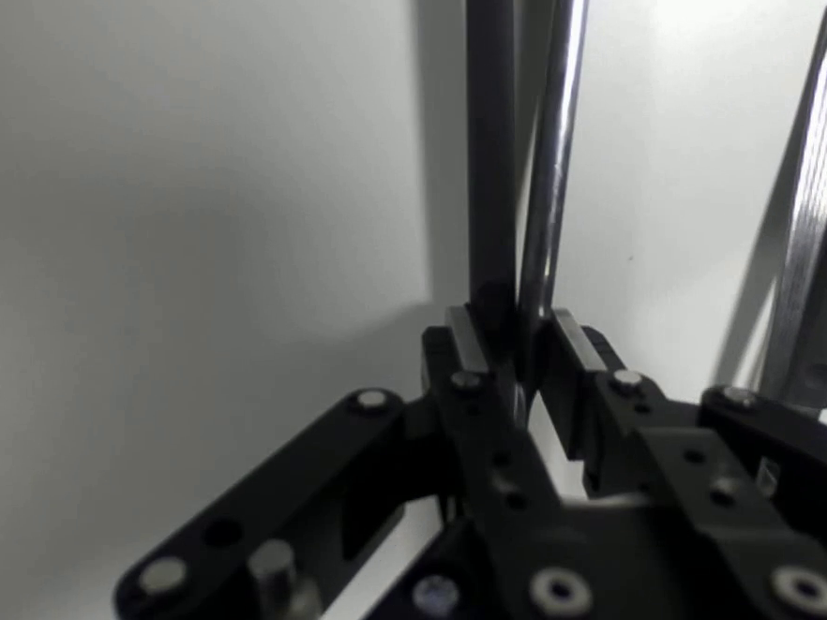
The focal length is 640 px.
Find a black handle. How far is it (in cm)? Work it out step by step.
Position in the image: (491, 134)
Edges: (467, 134), (514, 133)
Span in the image = √((514 − 467)² + (134 − 133)²) = 47 px
Physical span ≈ 1.1 cm
Distance from the camera = focal length × physical span ÷ span in the image = 640 × 1.1 ÷ 47 = 15.0 cm
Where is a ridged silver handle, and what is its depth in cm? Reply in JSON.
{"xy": [812, 161], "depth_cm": 16.3}
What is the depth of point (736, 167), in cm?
16.5
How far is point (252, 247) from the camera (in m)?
0.170
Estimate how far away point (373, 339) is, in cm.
17.9
